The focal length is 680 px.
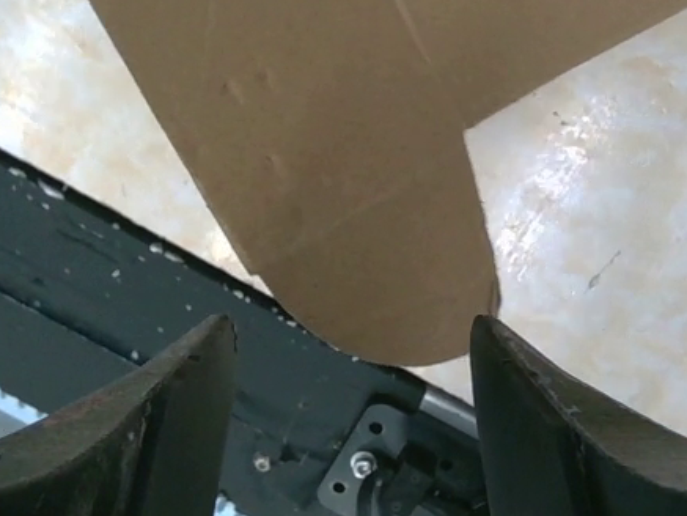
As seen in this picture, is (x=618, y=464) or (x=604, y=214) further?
(x=604, y=214)

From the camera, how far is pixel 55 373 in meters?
0.361

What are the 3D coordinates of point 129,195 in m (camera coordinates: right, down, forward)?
(-0.103, -0.030, 0.331)

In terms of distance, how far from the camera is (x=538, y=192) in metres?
0.304

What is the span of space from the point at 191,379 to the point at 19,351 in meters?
0.291

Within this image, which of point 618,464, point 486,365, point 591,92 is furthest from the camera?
point 591,92

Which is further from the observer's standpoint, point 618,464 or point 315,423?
point 315,423

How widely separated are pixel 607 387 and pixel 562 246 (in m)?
0.077

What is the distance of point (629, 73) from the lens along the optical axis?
283 mm

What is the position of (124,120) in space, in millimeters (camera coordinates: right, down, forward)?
(-102, -65, 320)

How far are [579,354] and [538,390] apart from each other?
0.808 ft

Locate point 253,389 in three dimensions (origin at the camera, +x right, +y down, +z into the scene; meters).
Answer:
(-0.045, 0.067, 0.351)

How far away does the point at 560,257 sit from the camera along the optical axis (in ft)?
1.024

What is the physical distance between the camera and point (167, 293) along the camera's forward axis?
342mm

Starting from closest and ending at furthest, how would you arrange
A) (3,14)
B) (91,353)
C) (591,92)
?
1. (591,92)
2. (3,14)
3. (91,353)

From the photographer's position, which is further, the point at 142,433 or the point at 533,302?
the point at 533,302

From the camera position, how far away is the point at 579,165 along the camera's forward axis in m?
0.298

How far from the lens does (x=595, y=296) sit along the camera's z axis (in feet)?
1.036

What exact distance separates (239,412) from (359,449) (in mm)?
64

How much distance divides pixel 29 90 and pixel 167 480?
11.00 inches

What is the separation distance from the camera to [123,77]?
31.4 cm

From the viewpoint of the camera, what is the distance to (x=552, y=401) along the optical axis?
0.094 m

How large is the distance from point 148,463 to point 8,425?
334 millimetres
